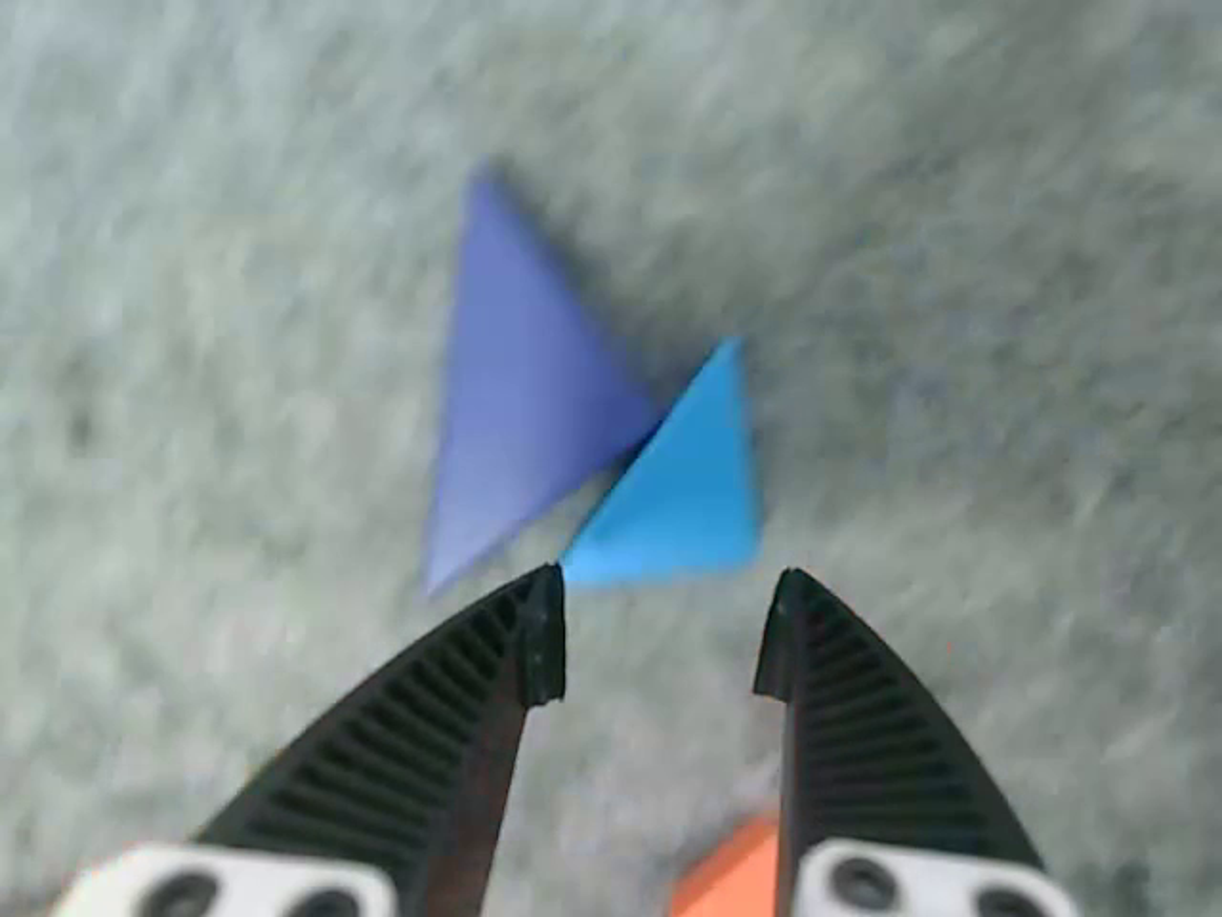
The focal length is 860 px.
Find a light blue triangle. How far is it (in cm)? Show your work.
Position in the image: (678, 490)
Opposite edges: (642, 451), (757, 539)
Span in the image = √((757 - 642)² + (539 - 451)²) = 145 px
Physical span ≈ 2.3 cm
Depth = focal length × physical span / span in the image = 860 × 2.3 / 145 = 13.6 cm
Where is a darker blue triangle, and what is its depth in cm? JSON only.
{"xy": [514, 390], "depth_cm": 13.5}
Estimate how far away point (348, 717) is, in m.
0.093
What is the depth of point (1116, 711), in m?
0.144
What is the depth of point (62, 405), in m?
0.152
